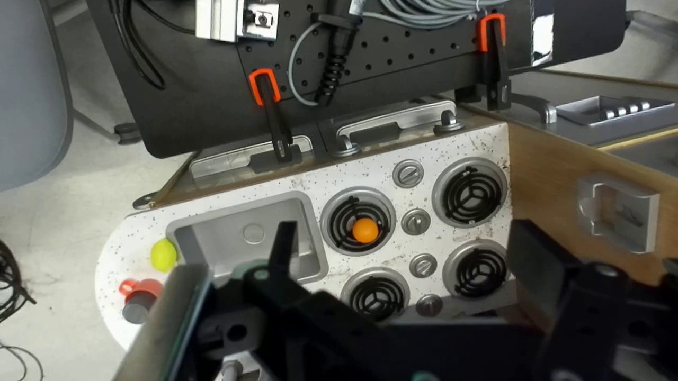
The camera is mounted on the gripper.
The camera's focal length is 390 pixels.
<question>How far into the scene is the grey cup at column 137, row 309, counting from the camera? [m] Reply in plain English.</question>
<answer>Its depth is about 0.62 m.</answer>
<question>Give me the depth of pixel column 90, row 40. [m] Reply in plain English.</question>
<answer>The camera is 1.05 m from pixel column 90, row 40.</answer>
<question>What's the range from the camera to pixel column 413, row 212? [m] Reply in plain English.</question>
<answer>The depth is 0.67 m.</answer>
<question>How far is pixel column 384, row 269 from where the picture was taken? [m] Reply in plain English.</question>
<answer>0.71 m.</answer>
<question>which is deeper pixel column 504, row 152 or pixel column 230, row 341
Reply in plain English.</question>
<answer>Pixel column 504, row 152 is farther.</answer>
